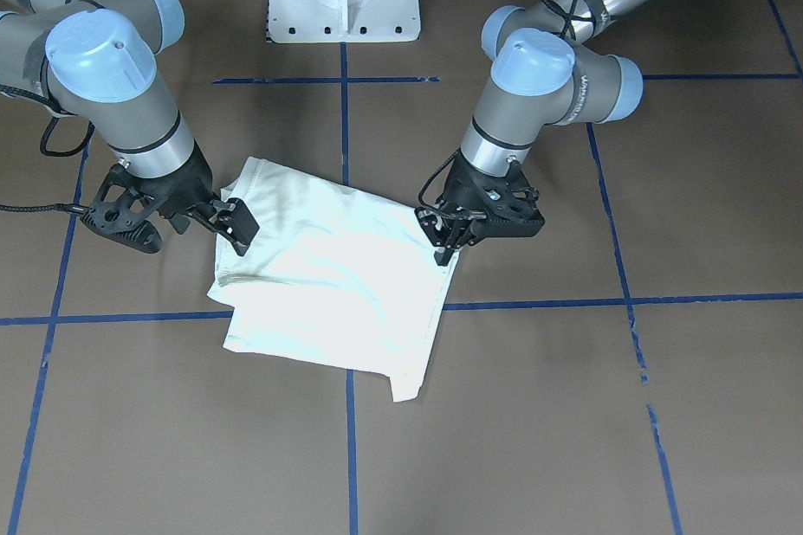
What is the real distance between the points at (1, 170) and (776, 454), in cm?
115.9
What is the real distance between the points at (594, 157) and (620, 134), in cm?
6.4
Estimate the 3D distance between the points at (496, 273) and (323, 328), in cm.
26.3
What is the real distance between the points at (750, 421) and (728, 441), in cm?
4.5
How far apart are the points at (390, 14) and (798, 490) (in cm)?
92.2
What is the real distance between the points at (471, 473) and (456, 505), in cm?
4.3
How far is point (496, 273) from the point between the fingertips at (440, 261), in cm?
9.5
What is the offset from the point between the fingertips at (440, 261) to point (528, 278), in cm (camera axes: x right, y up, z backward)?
13.1, -2.7, -3.4
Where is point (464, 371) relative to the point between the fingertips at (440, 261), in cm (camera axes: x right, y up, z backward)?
3.0, -14.8, 2.7
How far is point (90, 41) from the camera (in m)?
0.485
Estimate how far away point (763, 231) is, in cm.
91.7
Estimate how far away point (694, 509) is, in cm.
74.9
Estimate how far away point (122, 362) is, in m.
0.789
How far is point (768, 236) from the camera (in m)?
0.914
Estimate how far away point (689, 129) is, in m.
0.989
